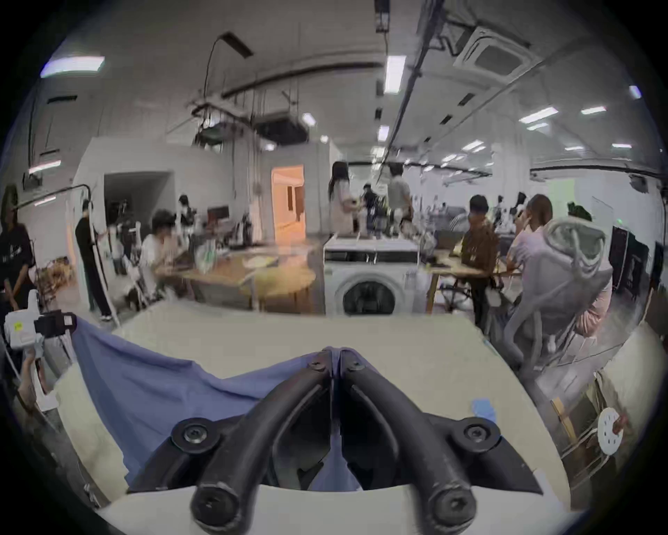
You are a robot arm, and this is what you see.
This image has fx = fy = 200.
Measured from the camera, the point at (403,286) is 1.19 metres away.
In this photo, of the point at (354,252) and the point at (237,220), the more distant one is the point at (237,220).
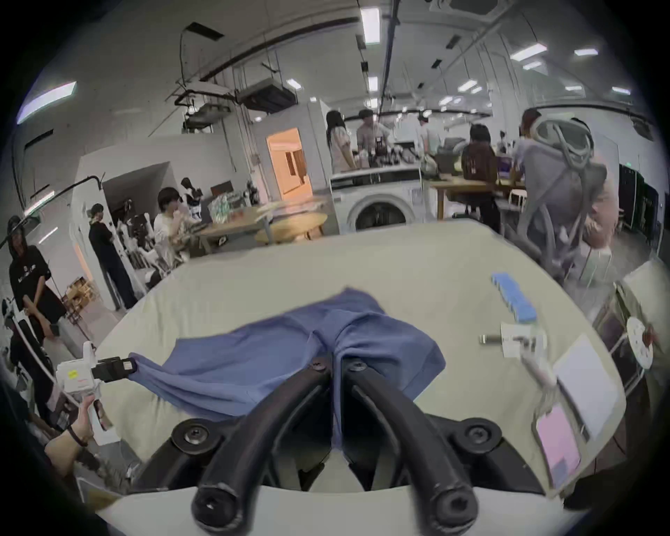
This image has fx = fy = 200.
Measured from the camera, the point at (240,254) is 1.12 metres away.
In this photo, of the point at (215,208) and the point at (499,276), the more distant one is the point at (215,208).
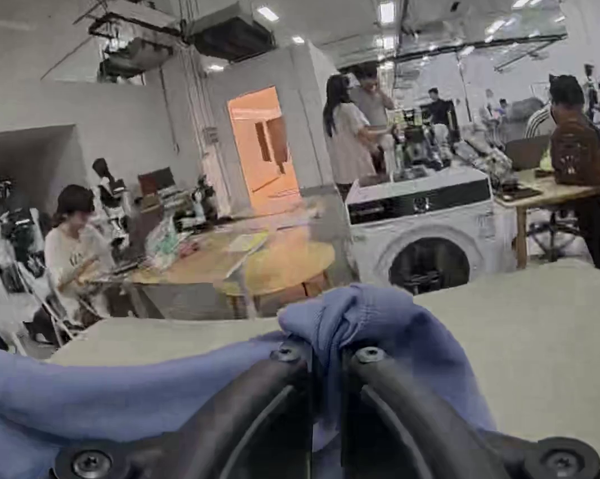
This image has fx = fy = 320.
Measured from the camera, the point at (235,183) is 6.50 metres away.
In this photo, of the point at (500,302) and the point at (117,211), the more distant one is the point at (117,211).
